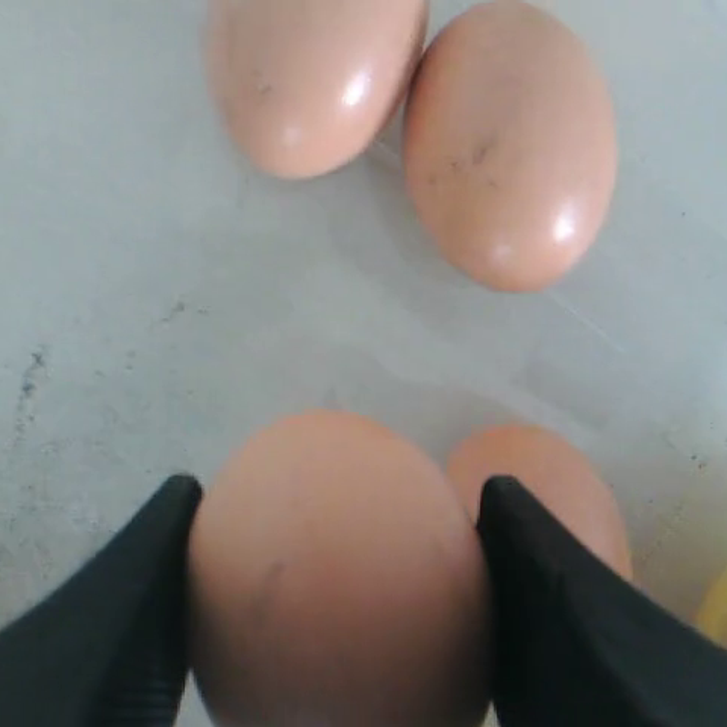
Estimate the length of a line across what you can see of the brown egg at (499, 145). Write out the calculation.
True span ≈ 3.9 cm
Edge pixels: (405, 145), (615, 145)
Span in pixels = 615 - 405 = 210 px
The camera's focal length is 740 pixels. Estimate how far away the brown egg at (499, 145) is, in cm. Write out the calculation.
Depth = focal length * true span / span in pixels = 740 * 3.9 / 210 = 13.7 cm
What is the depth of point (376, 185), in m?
0.176
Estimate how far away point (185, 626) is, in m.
0.103
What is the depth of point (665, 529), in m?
0.189
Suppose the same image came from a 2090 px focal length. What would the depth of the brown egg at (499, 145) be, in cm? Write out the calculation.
Depth = focal length * true span / span in pixels = 2090 * 3.9 / 210 = 38.8 cm
